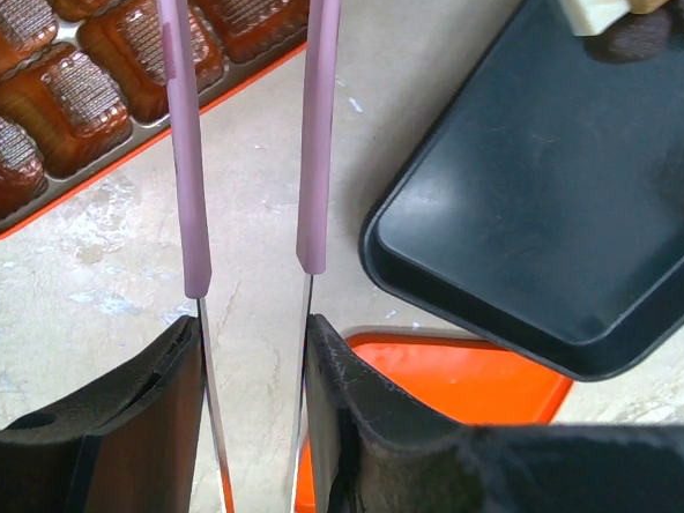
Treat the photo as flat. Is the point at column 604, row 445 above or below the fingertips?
Below
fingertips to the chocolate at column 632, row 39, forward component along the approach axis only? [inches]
5.9 inches
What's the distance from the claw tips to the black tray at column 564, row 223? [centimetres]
24.3 centimetres
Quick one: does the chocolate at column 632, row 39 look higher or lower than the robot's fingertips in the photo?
Higher
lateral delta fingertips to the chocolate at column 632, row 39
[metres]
Right 0.178 metres
